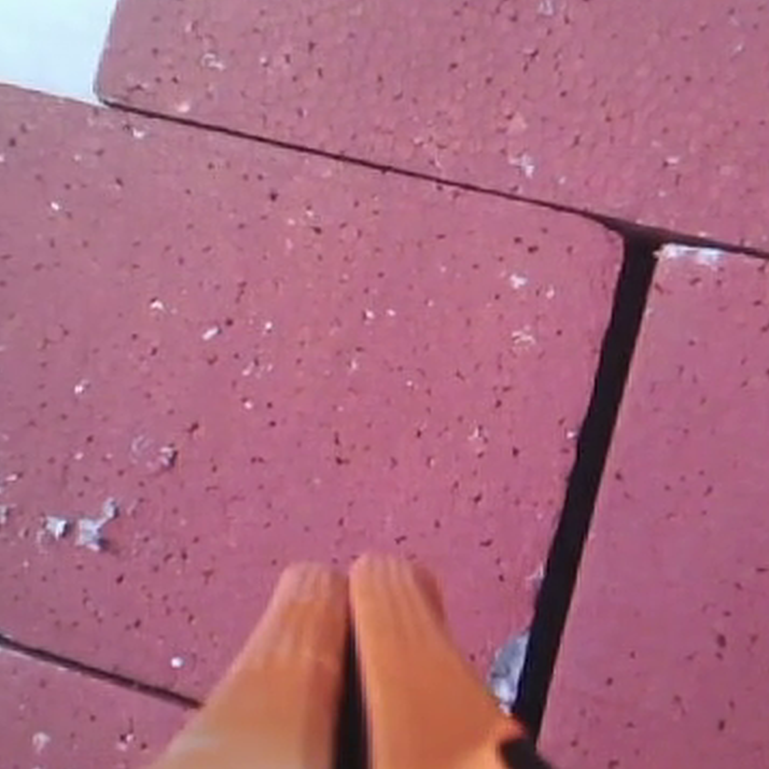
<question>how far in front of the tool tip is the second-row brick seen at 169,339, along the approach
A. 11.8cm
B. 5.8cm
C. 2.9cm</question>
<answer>A. 11.8cm</answer>
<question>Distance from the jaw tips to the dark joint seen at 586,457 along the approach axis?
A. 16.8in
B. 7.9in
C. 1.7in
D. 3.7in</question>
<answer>D. 3.7in</answer>
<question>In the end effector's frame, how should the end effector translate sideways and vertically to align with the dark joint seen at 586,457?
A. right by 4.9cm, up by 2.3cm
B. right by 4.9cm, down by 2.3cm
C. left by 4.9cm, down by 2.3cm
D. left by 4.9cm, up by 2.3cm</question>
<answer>B. right by 4.9cm, down by 2.3cm</answer>
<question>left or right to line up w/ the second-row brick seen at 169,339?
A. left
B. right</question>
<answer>A. left</answer>
